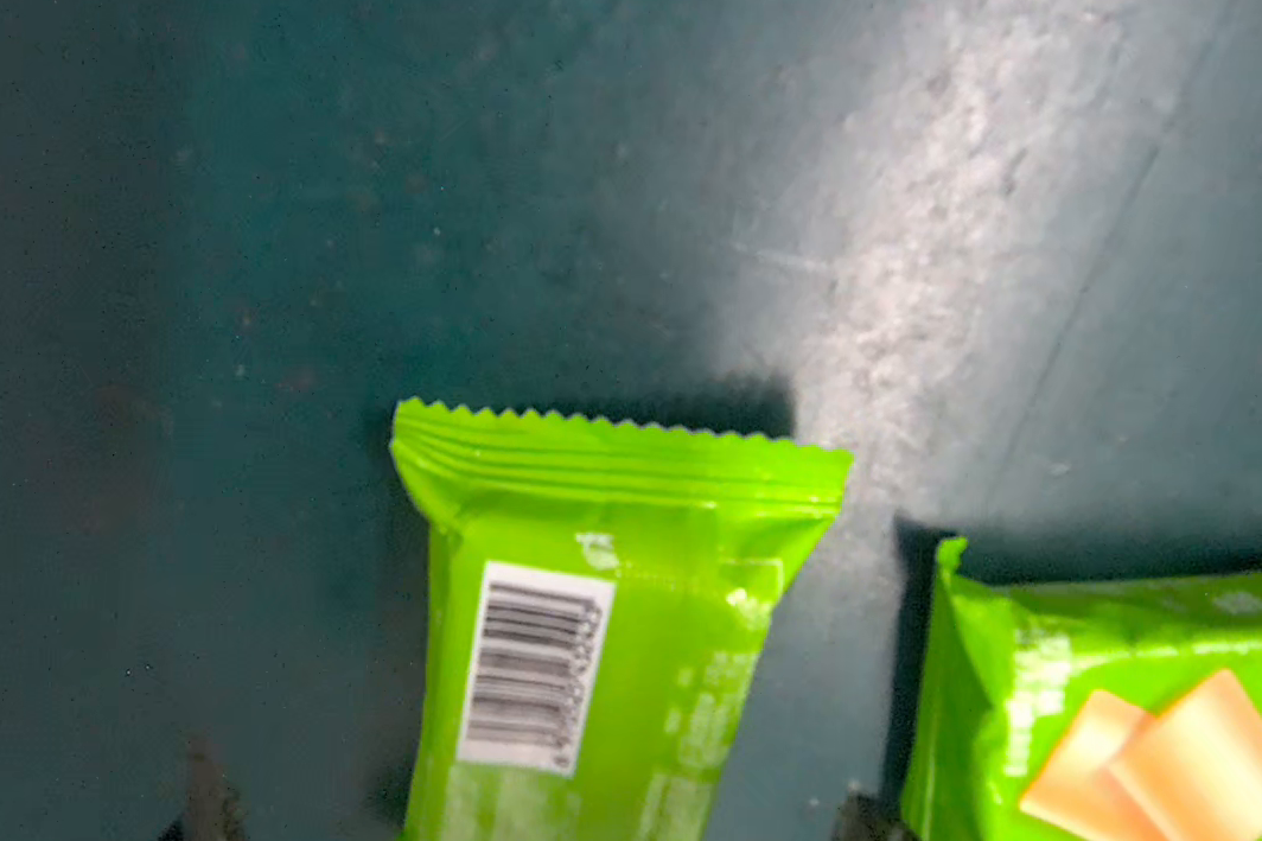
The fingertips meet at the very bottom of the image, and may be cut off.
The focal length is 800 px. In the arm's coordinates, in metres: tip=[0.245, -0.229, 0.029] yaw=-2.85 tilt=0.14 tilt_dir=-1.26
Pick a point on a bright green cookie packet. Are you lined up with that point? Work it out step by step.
Bright green cookie packet: at (575, 708)
Where the gripper would land: (543, 813)
Gap right in the picture ≈ 0.003 m
Gap up in the picture ≈ 0.015 m
Picture right, in the arm's axes = (cos(yaw), sin(yaw)) = (cos(-2.85), sin(-2.85)) = (-0.958, -0.287)
Picture up, in the arm's axes = (-sin(yaw), cos(yaw)) = (0.287, -0.958)
Move = gap right * picture right + gap up * picture up = 0.003 * (-0.958, -0.287) + 0.015 * (0.287, -0.958) = (0.001, -0.015) m
New position = tip + move = (0.245, -0.229) + (0.001, -0.015) = (0.246, -0.244) m
Distance to move = sqrt(0.001^2 + (-0.015)^2) = 0.015 m
Lined up (within 0.02 m)? 0.015 < 0.02, so yes
